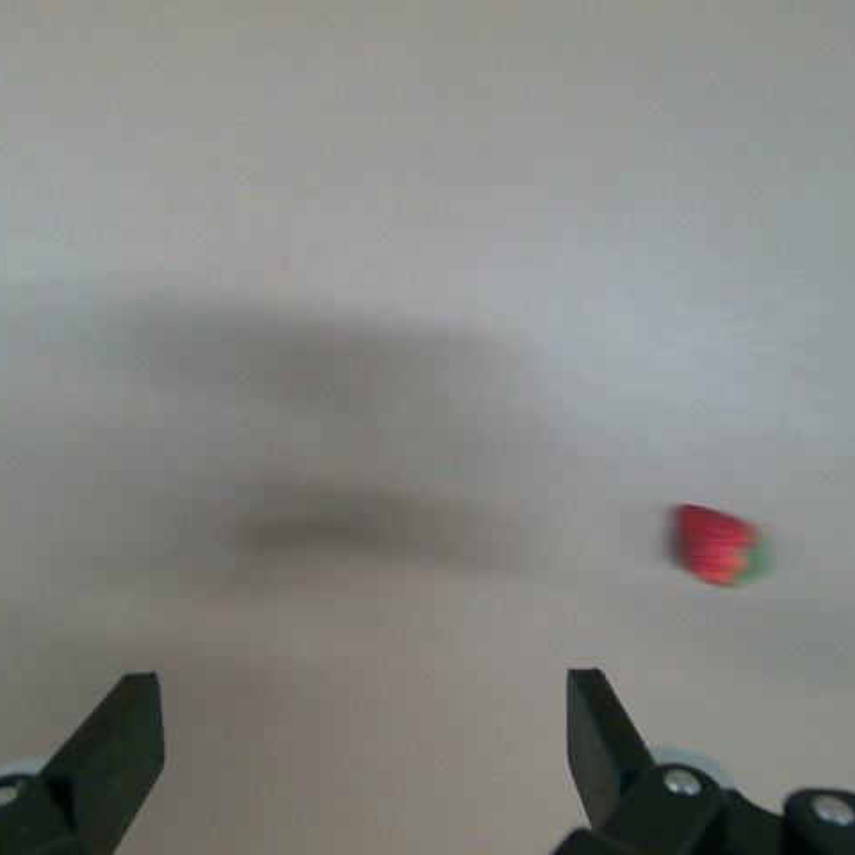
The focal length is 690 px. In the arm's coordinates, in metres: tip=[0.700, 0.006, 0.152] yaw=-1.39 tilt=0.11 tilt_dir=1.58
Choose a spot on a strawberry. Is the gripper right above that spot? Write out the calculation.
Strawberry: at (720, 551)
Going straight down, the gripper lands at: (419, 527)
Offset right in the picture ≈ 0.130 m
Offset up in the picture ≈ -0.006 m
Picture right, in the arm's axes = (cos(yaw), sin(yaw)) = (cos(-1.39), sin(-1.39)) = (0.180, -0.984)
Picture up, in the arm's axes = (-sin(yaw), cos(yaw)) = (0.984, 0.180)
Move = offset right · picture right + offset up · picture up = 0.130 · (0.180, -0.984) + (-0.006) · (0.984, 0.180) = (0.017, -0.129) m
Target = tip + move = (0.700, 0.006) + (0.017, -0.129) = (0.717, -0.123) m
Distance to move = √(0.017² + (-0.129)²) = 0.130 m
Lined up (within 0.02 m)? 0.130 ≥ 0.02, so no
